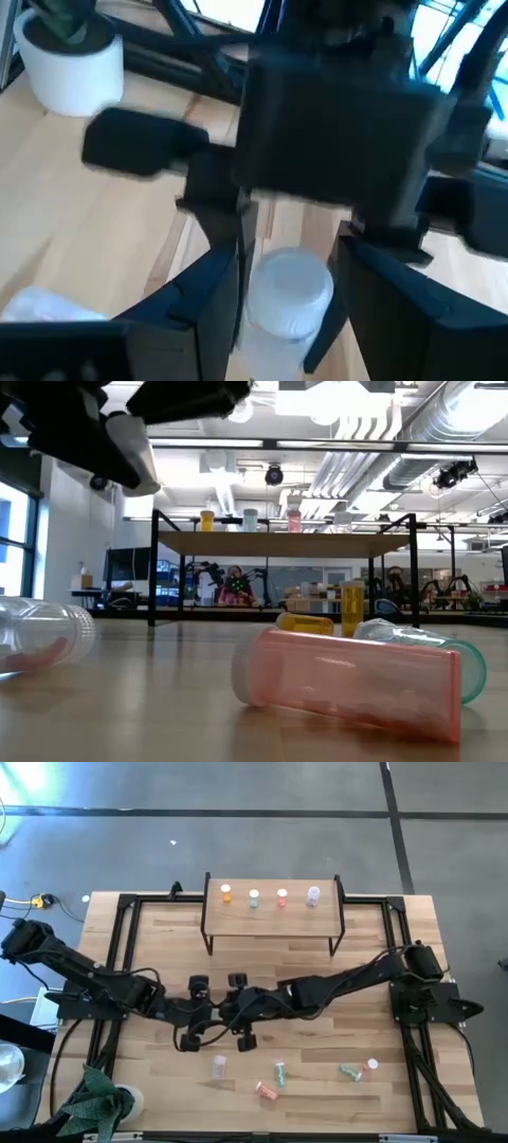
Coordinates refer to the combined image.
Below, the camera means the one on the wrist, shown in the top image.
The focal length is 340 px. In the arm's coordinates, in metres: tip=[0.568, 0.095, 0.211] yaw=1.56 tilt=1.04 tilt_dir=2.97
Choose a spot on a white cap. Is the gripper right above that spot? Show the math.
White cap: pixel (256, 307)
Spot straight below the gripper: (294, 249)
Gap right in the picture ≈ -0.003 m
Gap up in the picture ≈ -0.008 m
Picture right, in the arm's axes = (cos(yaw), sin(yaw)) = (cos(1.56), sin(1.56)) = (0.011, 1.000)
Picture up, in the arm's axes = (-sin(yaw), cos(yaw)) = (-1.000, 0.011)
Move = gap right × picture right + gap up × picture up = -0.003 × (0.011, 1.000) + (-0.008) × (-1.000, 0.011) = (0.008, -0.003) m
Target = tip + move = (0.568, 0.095) + (0.008, -0.003) = (0.576, 0.092) m
Length of the move = √(0.008² + (-0.003)²) = 0.009 m
Lined up (within 0.02 m)? 0.009 < 0.02, so yes
